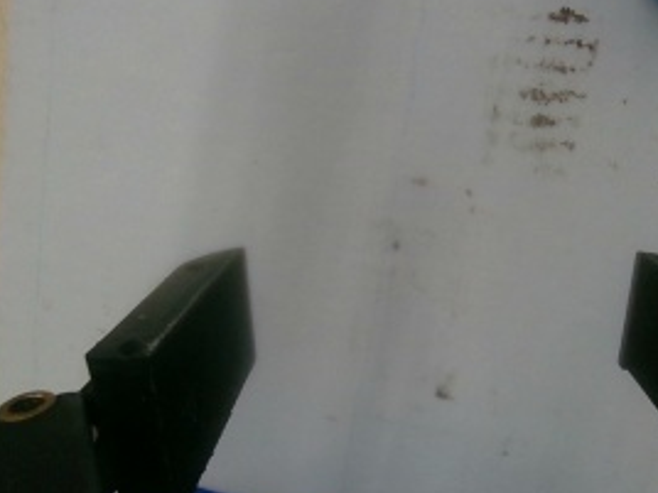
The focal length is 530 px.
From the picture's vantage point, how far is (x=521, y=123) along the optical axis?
0.755ft

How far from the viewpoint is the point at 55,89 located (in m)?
0.28

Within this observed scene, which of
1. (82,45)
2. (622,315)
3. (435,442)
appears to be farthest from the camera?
(82,45)

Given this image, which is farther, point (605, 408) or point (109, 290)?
point (109, 290)

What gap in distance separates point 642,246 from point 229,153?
0.641 ft

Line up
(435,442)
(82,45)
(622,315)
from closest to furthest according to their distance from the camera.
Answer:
(622,315)
(435,442)
(82,45)

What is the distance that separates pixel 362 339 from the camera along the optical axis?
0.26 meters

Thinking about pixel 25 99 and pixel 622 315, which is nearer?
pixel 622 315

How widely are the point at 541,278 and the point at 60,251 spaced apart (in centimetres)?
24.2

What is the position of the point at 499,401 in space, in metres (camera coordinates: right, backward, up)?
(0.082, -0.244, -0.074)

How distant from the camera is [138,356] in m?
0.07

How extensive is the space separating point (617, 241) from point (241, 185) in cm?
17.6

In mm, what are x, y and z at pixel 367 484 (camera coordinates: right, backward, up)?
(20, -264, -121)

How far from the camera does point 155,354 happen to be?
71 millimetres

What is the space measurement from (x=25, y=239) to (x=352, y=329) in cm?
17.9

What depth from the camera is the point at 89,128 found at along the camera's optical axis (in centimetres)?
27.9

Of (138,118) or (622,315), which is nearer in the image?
(622,315)

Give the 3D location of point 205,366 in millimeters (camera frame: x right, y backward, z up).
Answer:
(-19, -84, -19)

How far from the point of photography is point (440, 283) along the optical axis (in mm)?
245

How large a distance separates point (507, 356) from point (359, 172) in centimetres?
11.1

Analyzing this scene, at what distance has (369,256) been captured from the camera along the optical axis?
0.826 ft

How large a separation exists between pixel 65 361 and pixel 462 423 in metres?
0.21

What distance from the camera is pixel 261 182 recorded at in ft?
0.85
